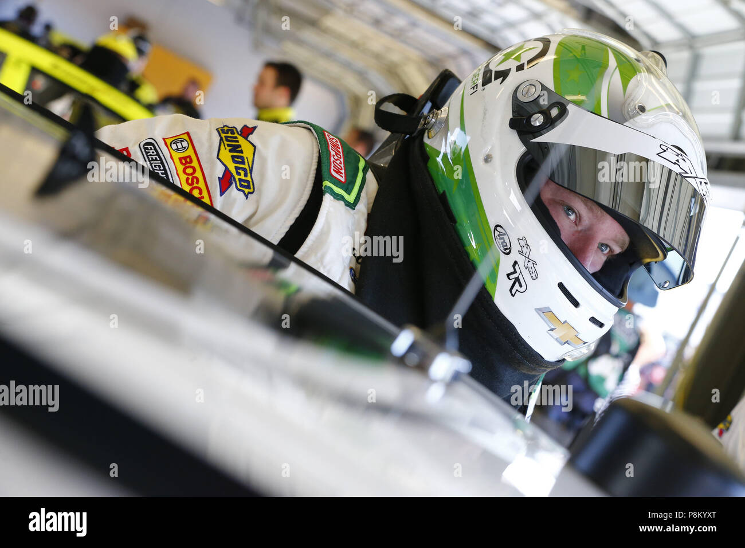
The real width of the white and green helmet at (578, 151) is roughly 0.254 metres.
From the viewpoint of this photo, the white and green helmet at (578, 151) is 0.801 metres away.
